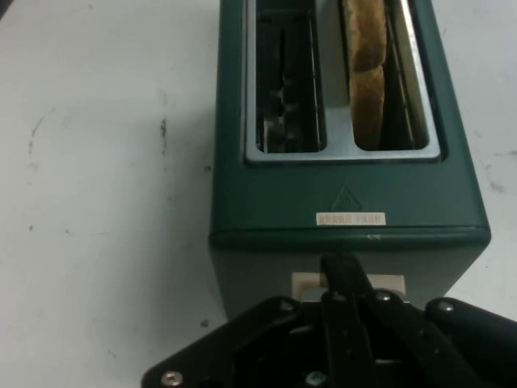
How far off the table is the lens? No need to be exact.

0.36 m

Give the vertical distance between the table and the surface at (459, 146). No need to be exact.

0.16 m

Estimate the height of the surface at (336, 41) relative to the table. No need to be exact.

0.16 m

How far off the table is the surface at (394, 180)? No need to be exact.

0.16 m

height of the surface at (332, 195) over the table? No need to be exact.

0.16 m

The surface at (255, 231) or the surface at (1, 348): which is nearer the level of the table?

the surface at (1, 348)

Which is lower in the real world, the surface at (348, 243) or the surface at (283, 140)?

the surface at (283, 140)

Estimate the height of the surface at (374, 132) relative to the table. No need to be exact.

0.15 m

